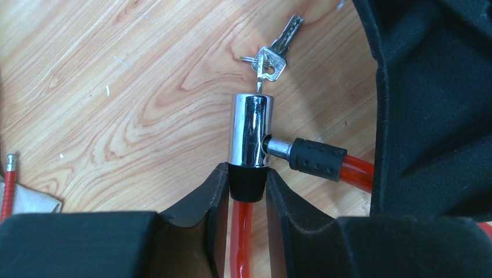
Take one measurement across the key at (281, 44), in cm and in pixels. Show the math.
Real size ≈ 3.3 cm
Edges: (269, 63), (300, 17)
Size in the image = √((300 - 269)² + (63 - 17)²) = 55 px
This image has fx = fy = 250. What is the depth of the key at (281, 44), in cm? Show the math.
Distance = focal length · real size / size in the image = 250 · 3.3 / 55 = 15.0 cm
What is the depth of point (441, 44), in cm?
7.1
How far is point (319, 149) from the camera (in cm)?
12.1
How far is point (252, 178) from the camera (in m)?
0.14
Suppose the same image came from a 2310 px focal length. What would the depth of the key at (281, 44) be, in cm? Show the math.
Distance = focal length · real size / size in the image = 2310 · 3.3 / 55 = 138.6 cm
